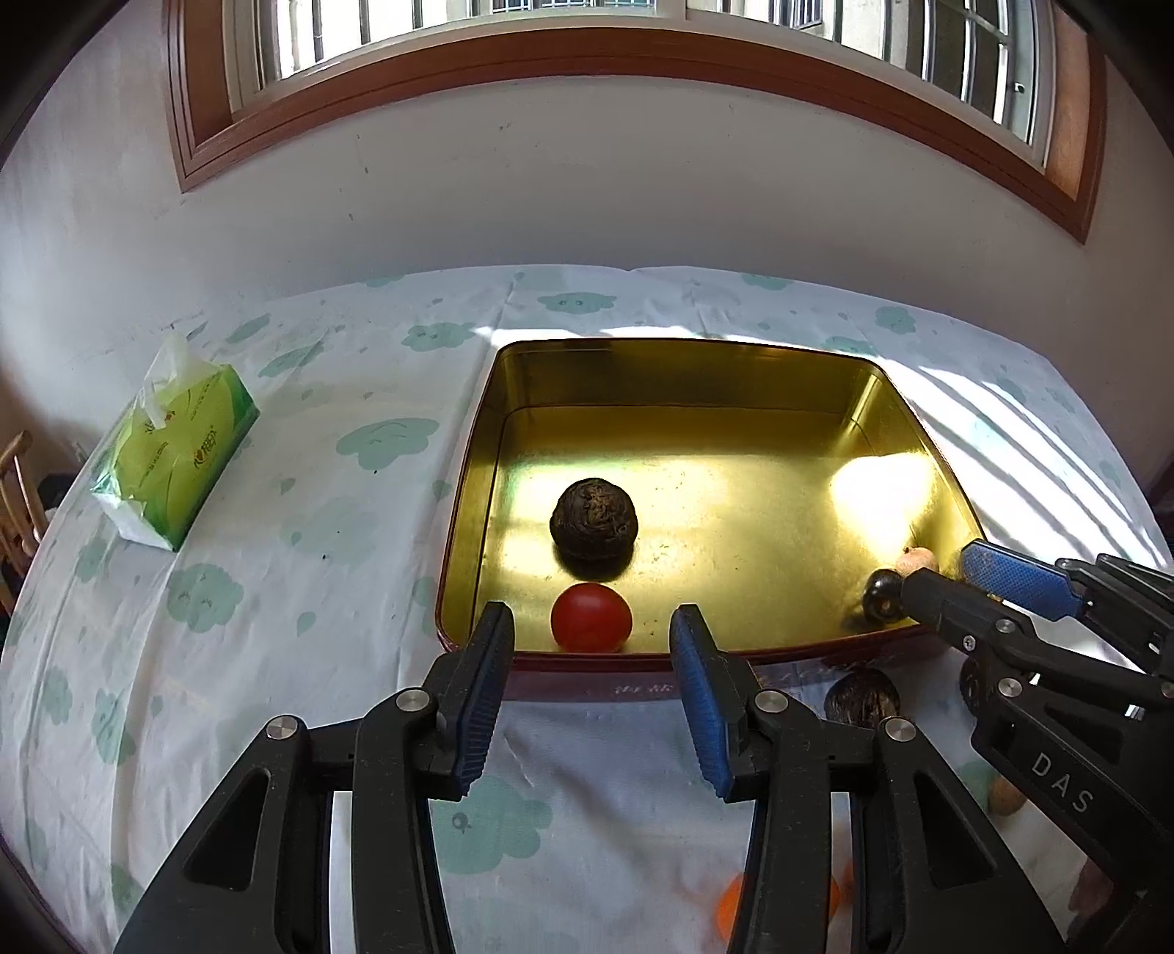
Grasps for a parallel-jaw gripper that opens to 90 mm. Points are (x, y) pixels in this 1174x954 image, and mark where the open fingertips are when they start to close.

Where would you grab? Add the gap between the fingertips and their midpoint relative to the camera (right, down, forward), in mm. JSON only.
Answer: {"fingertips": [[528, 530], [658, 531]], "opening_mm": 60, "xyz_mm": [2, 16, 208]}

